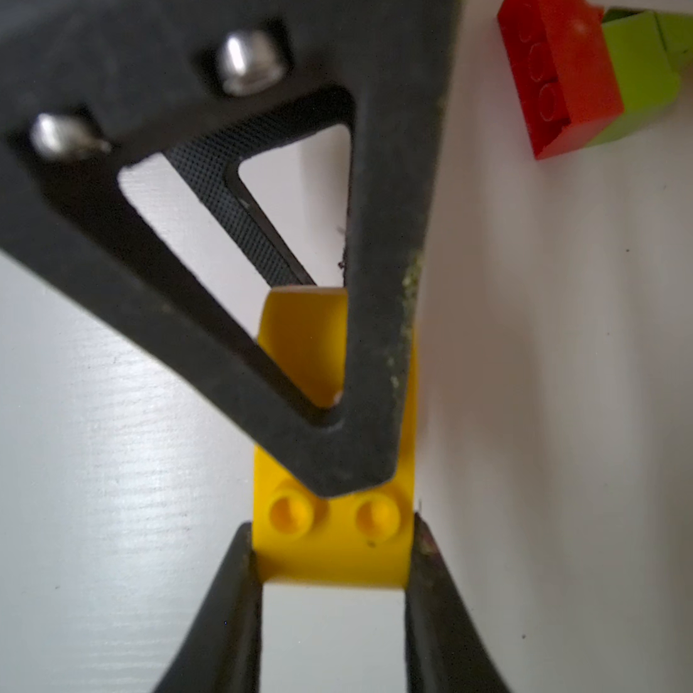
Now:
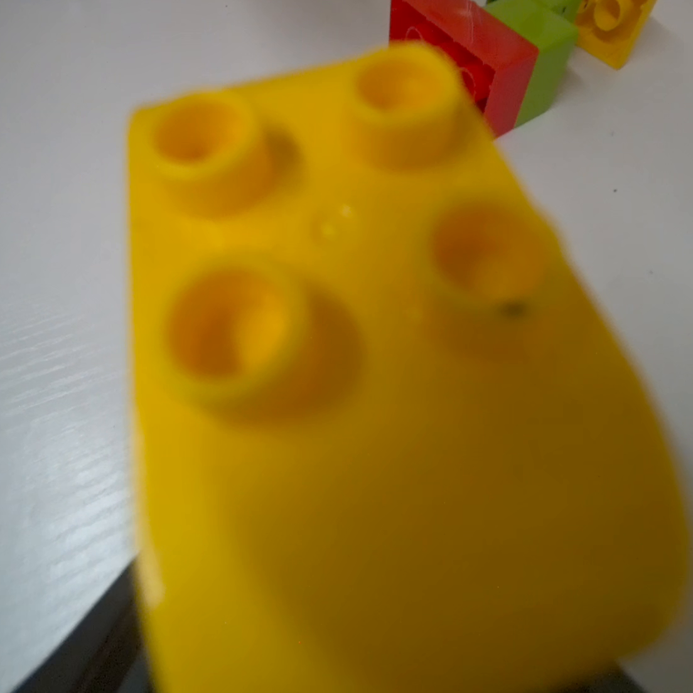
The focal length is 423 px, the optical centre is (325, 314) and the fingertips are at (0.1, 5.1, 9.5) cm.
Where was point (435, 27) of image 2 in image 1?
[543, 29]
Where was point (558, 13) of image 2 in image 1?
[677, 52]
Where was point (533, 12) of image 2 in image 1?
[651, 46]
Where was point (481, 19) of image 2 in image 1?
[590, 44]
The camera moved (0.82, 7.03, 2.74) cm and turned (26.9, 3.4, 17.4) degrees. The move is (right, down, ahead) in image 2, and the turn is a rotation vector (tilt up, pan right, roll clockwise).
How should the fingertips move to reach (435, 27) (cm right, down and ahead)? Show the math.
In image 1: (543, 29)
Lens distortion: small
Without the rotation = (543, 29) rotated by (-26.9, -3.4, -17.4) degrees = (427, 226)
Parallax in y = 226 - 27 = 199 px
Pixels from centre = 226 - 314 = -88 px
Depth = (focal length · move down - pixels from centre · move ahead) / parallax = (423 · 7.03 - (-88) · 2.74) / 199 = (2973.69 - (-241.12)) / 199 = 3214.81 / 199 = 16.2 cm
Right of the camera ≈ 4.2 cm
Down from the camera ≈ -10.3 cm
From the fingertips = (right, down, depth) - fingertips = (4.2, -10.3, 16.2) - (0.1, 5.1, 9.5) = (4.1, -15.4, 6.7) cm
Between the fingers? no
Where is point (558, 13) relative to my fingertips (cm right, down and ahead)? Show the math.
In image 1: (677, 52)
Lens distortion: small
Without the rotation = (677, 52) rotated by (-26.9, -3.4, -17.4) degrees = (532, 214)
Parallax in y = 214 - 13 = 201 px
Pixels from centre = 214 - 314 = -100 px
Depth = (focal length · move down - pixels from centre · move ahead) / parallax = (423 · 7.03 - (-100) · 2.74) / 201 = (2973.69 - (-274)) / 201 = 3247.69 / 201 = 16.2 cm
Right of the camera ≈ 9.0 cm
Down from the camera ≈ -10.8 cm
From the fingertips = (right, down, depth) - fingertips = (9.0, -10.8, 16.2) - (0.1, 5.1, 9.5) = (8.9, -15.9, 6.7) cm
Between the fingers? no
